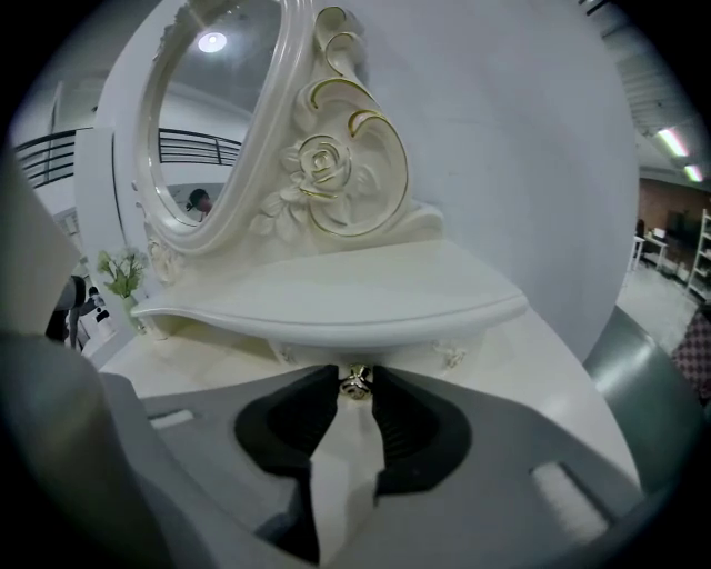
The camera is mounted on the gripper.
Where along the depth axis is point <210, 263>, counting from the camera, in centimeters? Approximately 25.7 cm.
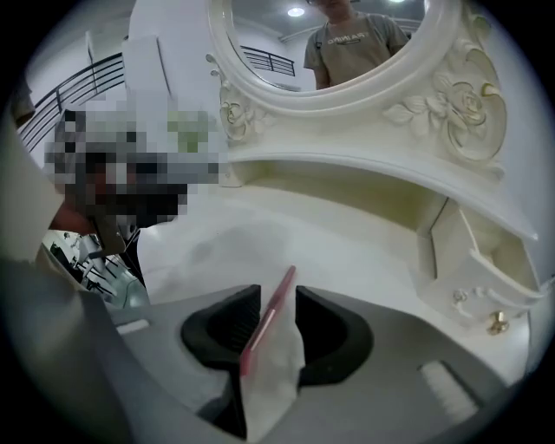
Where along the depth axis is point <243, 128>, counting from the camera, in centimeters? Approximately 33.8 cm.
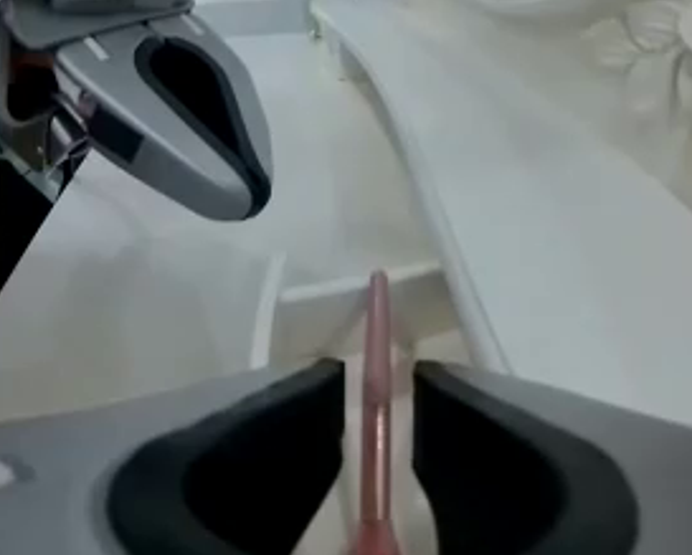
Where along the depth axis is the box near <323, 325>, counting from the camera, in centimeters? Approximately 16.8 cm.
